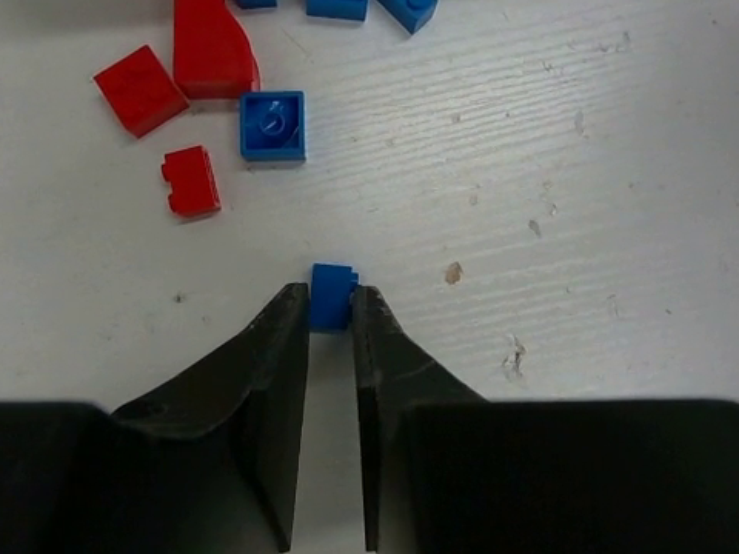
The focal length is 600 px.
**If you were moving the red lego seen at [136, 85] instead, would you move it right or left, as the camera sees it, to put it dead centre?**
right

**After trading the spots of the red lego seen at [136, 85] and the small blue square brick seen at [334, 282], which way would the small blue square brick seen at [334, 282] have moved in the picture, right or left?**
left

